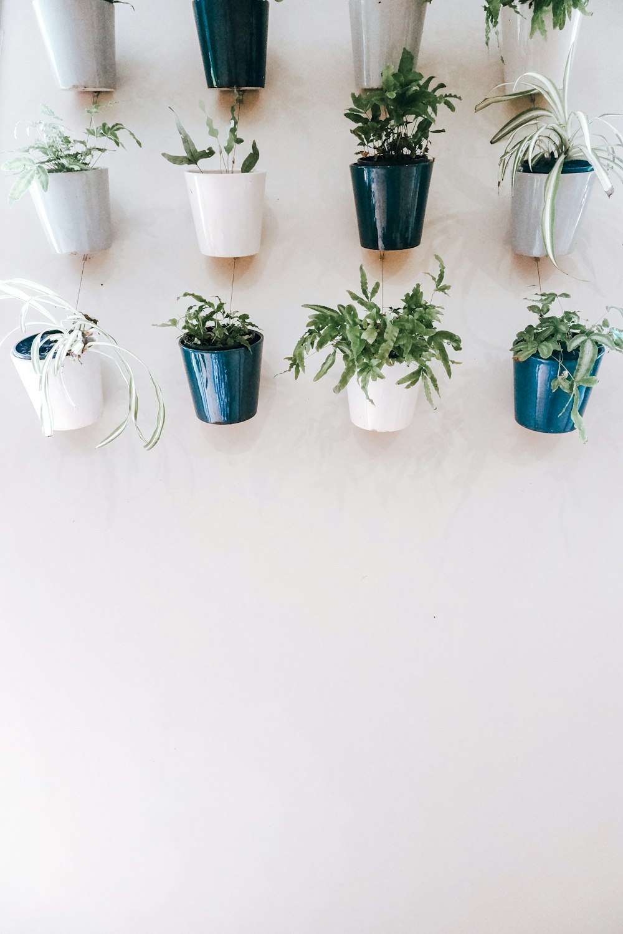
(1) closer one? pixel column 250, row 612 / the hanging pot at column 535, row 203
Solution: the hanging pot at column 535, row 203
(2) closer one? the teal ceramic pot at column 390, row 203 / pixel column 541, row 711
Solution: the teal ceramic pot at column 390, row 203
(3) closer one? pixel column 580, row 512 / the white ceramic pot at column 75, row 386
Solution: the white ceramic pot at column 75, row 386
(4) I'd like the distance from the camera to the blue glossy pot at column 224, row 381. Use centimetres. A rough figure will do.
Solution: 111 cm
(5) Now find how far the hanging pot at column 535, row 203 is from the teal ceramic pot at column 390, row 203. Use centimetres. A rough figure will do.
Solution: 23 cm
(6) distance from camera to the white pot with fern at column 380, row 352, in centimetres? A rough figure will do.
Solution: 105 cm
